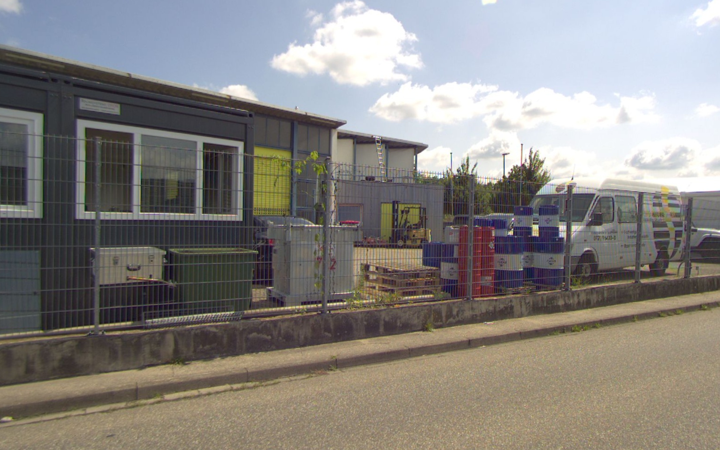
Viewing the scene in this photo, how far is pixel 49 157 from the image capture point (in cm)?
499

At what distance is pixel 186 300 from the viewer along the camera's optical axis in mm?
5302

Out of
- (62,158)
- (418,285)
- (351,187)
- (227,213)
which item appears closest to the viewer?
(62,158)

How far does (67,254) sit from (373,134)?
22.8m

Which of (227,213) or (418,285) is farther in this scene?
(418,285)

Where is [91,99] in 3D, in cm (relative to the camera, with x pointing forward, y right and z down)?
(528, -302, -136)

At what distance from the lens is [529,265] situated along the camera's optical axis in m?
8.91

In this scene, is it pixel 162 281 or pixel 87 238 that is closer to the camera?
pixel 162 281

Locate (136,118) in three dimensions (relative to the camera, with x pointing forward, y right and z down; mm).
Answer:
(5584, -2668, -1219)

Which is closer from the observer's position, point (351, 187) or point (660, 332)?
point (660, 332)

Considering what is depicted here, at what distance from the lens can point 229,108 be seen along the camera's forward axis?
6.43 m

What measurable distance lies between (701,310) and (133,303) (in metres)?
9.34

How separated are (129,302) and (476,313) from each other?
191 inches

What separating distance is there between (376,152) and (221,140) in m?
22.0

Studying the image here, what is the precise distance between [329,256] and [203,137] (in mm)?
2254

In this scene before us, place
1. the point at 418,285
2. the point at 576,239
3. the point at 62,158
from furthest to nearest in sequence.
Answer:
the point at 576,239 → the point at 418,285 → the point at 62,158

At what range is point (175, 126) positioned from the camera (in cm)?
593

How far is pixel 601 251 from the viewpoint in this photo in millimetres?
10436

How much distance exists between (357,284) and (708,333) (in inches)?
205

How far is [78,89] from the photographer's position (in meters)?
5.17

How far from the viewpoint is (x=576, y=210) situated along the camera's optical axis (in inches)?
338

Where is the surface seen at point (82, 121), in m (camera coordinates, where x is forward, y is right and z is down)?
(5.24, -3.09, -1.11)

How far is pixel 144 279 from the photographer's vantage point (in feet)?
16.5
